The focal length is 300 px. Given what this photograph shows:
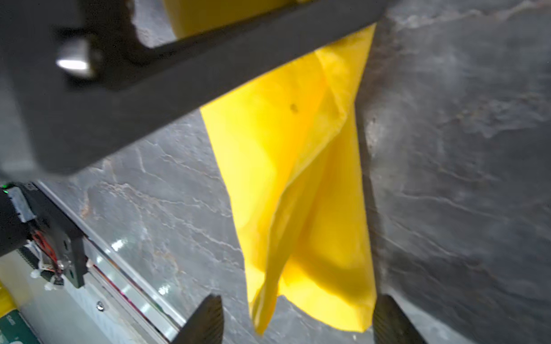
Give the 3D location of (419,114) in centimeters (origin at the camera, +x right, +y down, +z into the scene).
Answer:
(4.0, -1.5, 7.9)

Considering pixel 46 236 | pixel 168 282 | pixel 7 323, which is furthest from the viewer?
pixel 7 323

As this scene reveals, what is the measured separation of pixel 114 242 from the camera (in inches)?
9.63

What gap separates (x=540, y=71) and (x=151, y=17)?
0.137m

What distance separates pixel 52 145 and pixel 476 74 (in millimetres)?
88

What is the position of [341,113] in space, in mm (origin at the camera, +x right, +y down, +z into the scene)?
(18, -15, 78)

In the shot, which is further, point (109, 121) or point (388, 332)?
point (388, 332)

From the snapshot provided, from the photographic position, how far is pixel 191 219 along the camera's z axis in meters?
0.168

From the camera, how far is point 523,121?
0.066 meters

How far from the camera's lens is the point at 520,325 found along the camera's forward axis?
8.4 cm

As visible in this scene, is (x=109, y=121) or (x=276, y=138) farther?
(x=276, y=138)

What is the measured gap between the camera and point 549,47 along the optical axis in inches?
2.28

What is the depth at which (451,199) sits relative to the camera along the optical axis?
0.271 feet

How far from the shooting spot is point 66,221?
0.951 ft

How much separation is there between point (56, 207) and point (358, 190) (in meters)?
0.310

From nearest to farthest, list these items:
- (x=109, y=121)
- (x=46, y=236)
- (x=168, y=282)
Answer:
(x=109, y=121) → (x=168, y=282) → (x=46, y=236)

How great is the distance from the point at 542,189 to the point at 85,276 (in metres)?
0.354

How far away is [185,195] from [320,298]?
0.288 feet

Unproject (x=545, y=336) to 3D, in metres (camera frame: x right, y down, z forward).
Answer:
(0.074, 0.042, 0.081)

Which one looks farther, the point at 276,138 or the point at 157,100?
the point at 276,138

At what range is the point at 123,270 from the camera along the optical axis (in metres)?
0.253

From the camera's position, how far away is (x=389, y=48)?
0.252 feet

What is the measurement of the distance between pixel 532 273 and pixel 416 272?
0.100ft
